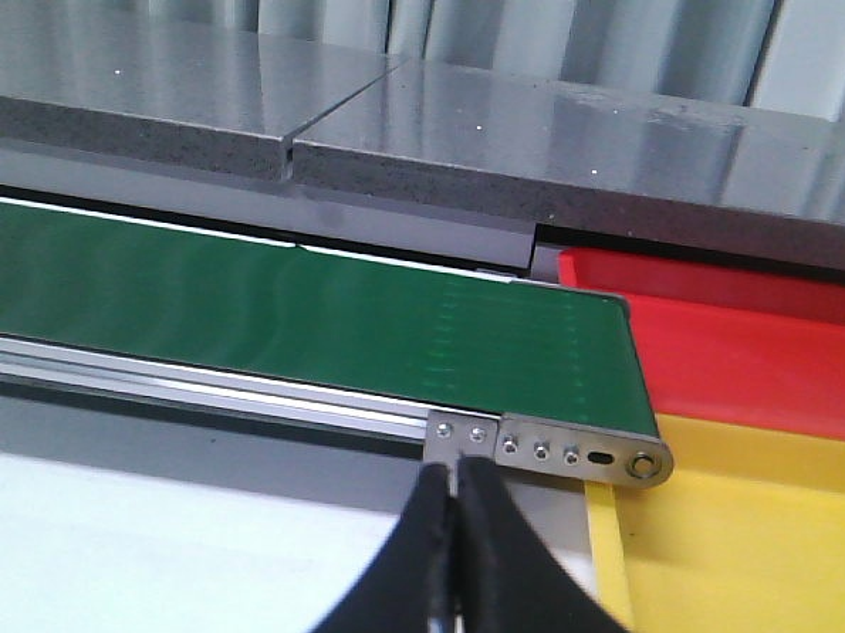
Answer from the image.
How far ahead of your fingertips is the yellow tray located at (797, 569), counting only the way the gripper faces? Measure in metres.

Roughly 0.189 metres.

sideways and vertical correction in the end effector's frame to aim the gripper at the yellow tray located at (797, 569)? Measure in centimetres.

Right: 16.8 centimetres, down: 16.6 centimetres.

